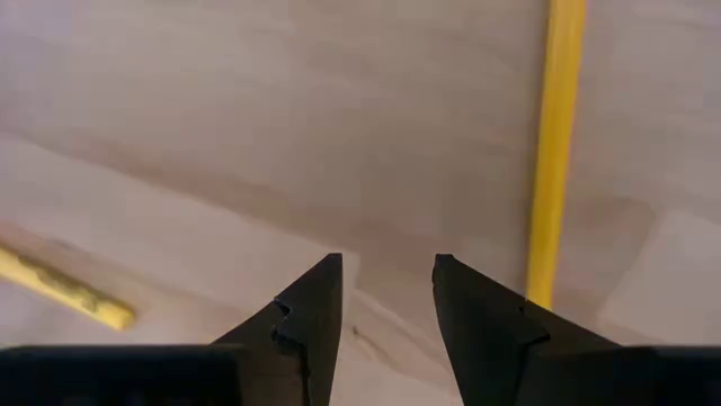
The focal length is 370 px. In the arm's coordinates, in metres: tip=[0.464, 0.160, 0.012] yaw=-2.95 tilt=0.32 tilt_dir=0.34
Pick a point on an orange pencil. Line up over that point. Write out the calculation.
Orange pencil: pixel (554, 147)
Spot straight below the gripper: (404, 240)
Error right in the picture ≈ 0.040 m
Error up in the picture ≈ 0.036 m
Picture right, in the arm's axes = (cos(yaw), sin(yaw)) = (cos(-2.95), sin(-2.95)) = (-0.982, -0.190)
Picture up, in the arm's axes = (-sin(yaw), cos(yaw)) = (0.190, -0.982)
Move = error right × picture right + error up × picture up = 0.040 × (-0.982, -0.190) + 0.036 × (0.190, -0.982) = (-0.032, -0.043) m
Goal = tip + move = (0.464, 0.160) + (-0.032, -0.043) = (0.432, 0.117) m
Length of the move = √((-0.032)² + (-0.043)²) = 0.054 m
Lined up before moving (within 0.02 m)? 0.054 ≥ 0.02, so no
